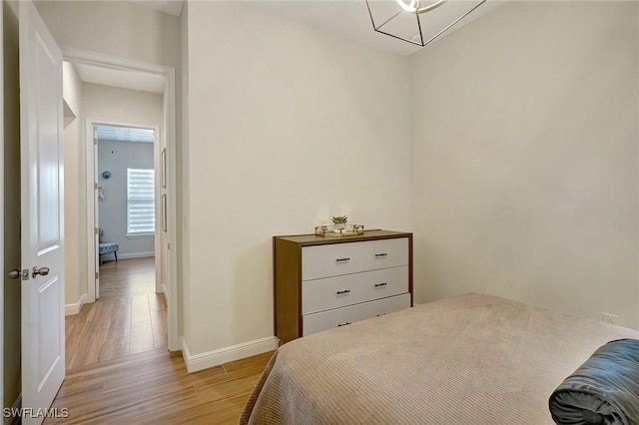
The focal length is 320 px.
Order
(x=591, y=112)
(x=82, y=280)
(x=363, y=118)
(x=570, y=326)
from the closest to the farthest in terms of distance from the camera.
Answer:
(x=570, y=326), (x=591, y=112), (x=363, y=118), (x=82, y=280)

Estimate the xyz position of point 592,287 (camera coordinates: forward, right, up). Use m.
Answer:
(2.09, 1.80, -0.50)

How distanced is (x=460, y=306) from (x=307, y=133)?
5.92ft

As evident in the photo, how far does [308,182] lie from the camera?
2.77 m

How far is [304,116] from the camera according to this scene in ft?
8.99

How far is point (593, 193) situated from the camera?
207cm

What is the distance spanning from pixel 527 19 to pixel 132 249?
789 cm

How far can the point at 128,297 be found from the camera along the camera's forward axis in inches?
160

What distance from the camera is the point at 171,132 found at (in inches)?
99.2

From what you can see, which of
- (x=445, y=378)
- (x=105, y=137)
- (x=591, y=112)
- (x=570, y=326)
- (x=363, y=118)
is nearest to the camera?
(x=445, y=378)

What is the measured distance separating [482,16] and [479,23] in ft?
0.17

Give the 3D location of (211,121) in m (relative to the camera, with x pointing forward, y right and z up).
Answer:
(2.33, -0.79, 0.67)

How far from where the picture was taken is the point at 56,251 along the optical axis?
1977mm

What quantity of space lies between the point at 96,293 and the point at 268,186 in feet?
9.65

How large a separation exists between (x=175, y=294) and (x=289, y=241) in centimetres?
106

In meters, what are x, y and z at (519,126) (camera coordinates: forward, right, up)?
(2.45, 1.54, 0.67)

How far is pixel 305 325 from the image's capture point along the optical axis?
7.45ft

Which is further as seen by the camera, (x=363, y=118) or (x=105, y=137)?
(x=105, y=137)

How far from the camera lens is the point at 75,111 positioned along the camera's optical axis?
344 cm

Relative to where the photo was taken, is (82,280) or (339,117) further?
(82,280)

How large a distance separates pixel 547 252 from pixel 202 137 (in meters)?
2.64

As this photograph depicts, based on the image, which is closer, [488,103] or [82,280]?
[488,103]

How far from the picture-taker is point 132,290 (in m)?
4.42
